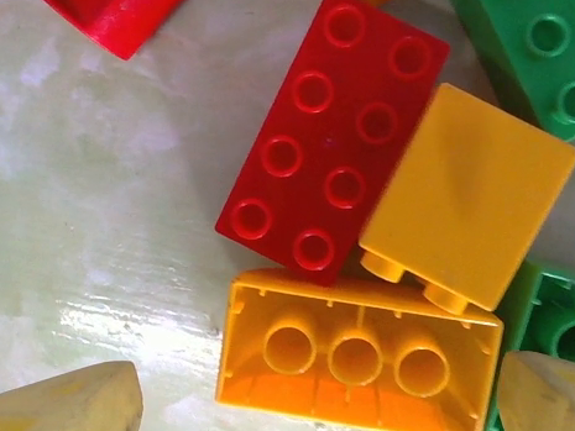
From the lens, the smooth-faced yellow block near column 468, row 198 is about 98 millimetres away.
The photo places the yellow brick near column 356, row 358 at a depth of 118 millimetres.
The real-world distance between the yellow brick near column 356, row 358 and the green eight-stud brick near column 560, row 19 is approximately 90 millimetres.
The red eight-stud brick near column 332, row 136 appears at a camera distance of 108 millimetres.
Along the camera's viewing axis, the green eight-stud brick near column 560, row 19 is 99 millimetres out.
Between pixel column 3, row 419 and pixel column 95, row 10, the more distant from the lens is pixel column 95, row 10.
